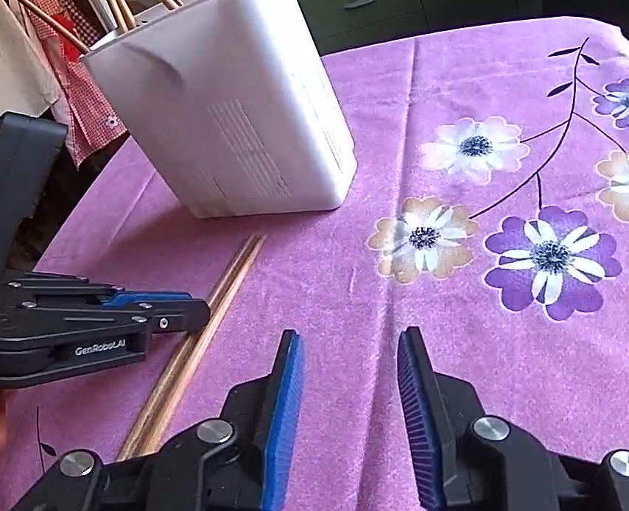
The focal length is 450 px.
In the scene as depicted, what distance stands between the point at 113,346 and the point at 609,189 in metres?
0.268

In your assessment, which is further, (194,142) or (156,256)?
(156,256)

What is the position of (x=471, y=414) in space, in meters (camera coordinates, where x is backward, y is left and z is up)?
(-0.085, -0.032, -0.033)

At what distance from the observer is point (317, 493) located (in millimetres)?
180

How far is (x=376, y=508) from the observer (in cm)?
16.6

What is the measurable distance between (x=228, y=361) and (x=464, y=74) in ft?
0.981

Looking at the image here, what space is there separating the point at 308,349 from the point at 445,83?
25.7 cm

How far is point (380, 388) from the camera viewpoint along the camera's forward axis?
203 mm

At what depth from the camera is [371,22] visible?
5.439 ft

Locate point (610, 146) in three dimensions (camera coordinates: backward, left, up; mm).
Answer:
(-239, -188, 68)

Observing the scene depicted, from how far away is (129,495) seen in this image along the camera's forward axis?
0.231ft

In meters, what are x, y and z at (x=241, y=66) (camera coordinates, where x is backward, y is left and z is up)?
(-0.224, 0.040, 0.099)

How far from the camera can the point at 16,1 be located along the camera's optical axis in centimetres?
95.4

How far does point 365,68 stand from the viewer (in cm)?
42.8

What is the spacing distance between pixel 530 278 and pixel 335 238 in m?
0.121

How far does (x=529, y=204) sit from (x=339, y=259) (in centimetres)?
11.6

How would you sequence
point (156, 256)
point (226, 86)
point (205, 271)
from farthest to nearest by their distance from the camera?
point (156, 256)
point (205, 271)
point (226, 86)

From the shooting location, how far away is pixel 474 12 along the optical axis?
1595 millimetres

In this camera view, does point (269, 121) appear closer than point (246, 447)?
No

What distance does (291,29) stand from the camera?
0.740 ft

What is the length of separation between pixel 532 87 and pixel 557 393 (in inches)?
9.81

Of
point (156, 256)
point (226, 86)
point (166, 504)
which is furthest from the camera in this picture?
point (156, 256)

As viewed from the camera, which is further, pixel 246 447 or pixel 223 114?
pixel 223 114
